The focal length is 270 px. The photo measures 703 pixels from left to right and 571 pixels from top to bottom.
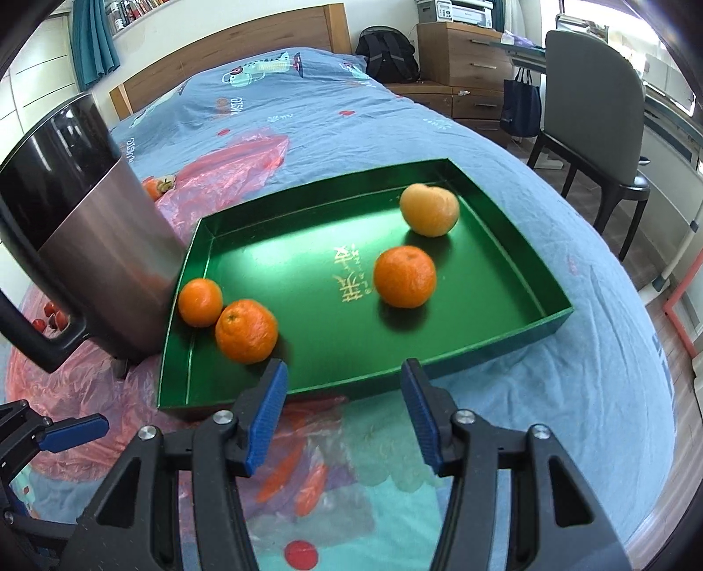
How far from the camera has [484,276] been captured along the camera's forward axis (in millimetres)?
203

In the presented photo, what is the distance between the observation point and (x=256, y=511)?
117mm

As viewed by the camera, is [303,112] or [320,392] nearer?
[320,392]

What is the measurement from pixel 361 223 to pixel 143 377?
0.256m

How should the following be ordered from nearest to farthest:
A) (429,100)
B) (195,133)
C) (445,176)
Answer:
(445,176), (195,133), (429,100)

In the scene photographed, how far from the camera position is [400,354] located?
0.178 m

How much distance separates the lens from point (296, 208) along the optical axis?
0.958 ft

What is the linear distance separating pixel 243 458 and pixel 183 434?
2.5 cm

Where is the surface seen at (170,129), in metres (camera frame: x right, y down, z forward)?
(-0.709, -0.675, 0.777)

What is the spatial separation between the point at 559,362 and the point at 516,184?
228 mm

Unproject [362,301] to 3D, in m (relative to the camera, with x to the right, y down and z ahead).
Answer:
(0.014, 0.005, 0.209)

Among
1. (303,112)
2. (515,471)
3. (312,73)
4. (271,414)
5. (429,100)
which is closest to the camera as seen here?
(515,471)

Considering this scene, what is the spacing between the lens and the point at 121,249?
154mm

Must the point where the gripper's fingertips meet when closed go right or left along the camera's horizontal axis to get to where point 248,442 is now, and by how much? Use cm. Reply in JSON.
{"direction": "left", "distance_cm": 3.0}

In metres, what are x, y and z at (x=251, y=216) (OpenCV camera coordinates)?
(-0.107, -0.090, 0.288)

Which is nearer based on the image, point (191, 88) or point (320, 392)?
point (320, 392)

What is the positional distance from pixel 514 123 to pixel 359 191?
1.422 m

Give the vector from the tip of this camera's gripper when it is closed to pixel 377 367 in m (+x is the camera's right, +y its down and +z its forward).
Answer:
(0.021, 0.012, 0.045)

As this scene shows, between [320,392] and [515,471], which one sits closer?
[515,471]

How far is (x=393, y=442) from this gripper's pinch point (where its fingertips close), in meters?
0.058

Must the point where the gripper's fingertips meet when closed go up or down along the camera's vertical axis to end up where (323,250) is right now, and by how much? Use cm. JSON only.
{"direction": "up", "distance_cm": 7.8}

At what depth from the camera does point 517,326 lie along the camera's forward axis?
0.172m

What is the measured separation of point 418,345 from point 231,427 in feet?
0.454

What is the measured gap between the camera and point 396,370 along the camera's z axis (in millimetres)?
141

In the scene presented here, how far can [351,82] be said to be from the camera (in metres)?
0.887

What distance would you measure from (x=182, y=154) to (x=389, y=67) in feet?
4.085

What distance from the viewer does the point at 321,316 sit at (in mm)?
207
